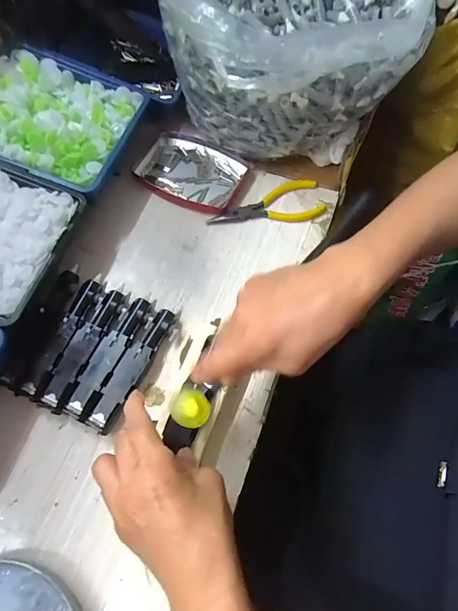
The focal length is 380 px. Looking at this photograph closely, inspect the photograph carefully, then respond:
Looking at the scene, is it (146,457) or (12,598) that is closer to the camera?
(146,457)

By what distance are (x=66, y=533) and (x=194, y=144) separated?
16.11 inches

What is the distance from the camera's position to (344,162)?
0.422 meters

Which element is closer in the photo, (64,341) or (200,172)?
(64,341)

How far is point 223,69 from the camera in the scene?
0.326 meters

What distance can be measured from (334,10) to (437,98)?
152mm

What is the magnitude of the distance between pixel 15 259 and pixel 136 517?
0.243 m

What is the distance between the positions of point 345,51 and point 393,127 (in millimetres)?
183

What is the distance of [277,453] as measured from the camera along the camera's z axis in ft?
1.228

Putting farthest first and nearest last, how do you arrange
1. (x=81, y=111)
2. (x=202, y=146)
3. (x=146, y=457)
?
(x=202, y=146) → (x=81, y=111) → (x=146, y=457)

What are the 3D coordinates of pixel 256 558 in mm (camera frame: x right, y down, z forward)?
(25, 236, 352)

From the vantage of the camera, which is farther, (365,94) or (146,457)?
(365,94)

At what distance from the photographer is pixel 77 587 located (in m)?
0.289

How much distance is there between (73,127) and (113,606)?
0.421 meters

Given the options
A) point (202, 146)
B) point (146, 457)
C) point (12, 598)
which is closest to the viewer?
point (146, 457)

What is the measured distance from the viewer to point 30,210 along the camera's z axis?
13.80 inches

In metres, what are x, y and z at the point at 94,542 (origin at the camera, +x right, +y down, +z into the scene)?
(-0.108, 0.189, 0.303)

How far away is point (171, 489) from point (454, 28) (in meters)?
0.490

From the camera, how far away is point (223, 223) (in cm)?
41.0

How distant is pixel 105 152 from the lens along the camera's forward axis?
1.266 ft

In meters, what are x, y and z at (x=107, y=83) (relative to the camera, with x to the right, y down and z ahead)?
(-0.133, -0.243, 0.415)

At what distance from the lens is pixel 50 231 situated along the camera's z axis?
13.61 inches

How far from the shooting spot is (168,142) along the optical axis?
1.494 feet
